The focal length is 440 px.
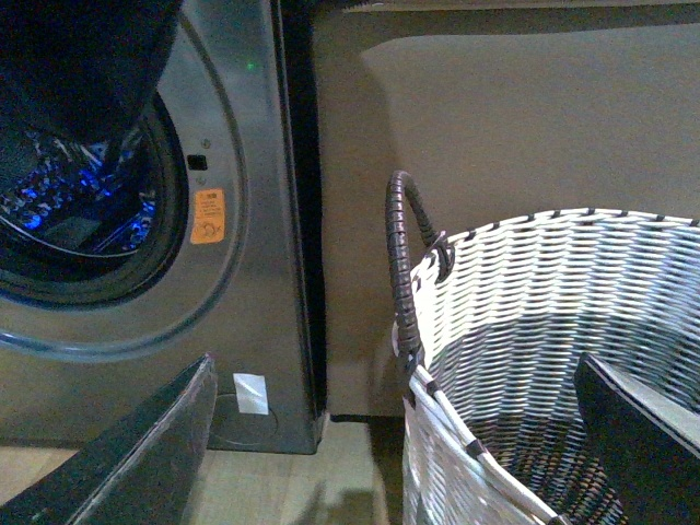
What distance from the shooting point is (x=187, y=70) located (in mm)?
381

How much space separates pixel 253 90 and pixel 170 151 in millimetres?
109

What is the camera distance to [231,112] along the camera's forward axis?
1.300 feet

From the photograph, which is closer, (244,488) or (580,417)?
(580,417)

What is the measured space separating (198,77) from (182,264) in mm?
204

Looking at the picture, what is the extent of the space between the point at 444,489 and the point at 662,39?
1.281 feet

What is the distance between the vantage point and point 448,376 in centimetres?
46.3

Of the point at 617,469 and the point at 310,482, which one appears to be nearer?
the point at 617,469

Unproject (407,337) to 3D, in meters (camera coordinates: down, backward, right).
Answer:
(0.036, -0.227, 0.030)

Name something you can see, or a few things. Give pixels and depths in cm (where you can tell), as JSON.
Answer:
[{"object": "woven basket", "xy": [547, 318], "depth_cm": 47.8}, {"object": "hanging clothes", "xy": [78, 56]}, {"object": "machine", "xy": [252, 219], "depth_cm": 45.2}]

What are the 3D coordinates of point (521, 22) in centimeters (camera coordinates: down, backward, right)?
(-20.3, -35.7, 14.1)

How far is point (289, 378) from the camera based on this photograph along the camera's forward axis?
564 mm

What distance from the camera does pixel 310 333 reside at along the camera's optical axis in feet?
1.803

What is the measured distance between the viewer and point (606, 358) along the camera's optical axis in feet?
1.623

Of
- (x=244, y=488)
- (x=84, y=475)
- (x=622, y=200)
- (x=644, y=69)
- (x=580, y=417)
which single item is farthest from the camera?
(x=244, y=488)

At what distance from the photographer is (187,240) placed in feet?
1.552

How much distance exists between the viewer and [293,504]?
602mm

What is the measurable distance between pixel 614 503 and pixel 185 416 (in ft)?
0.276
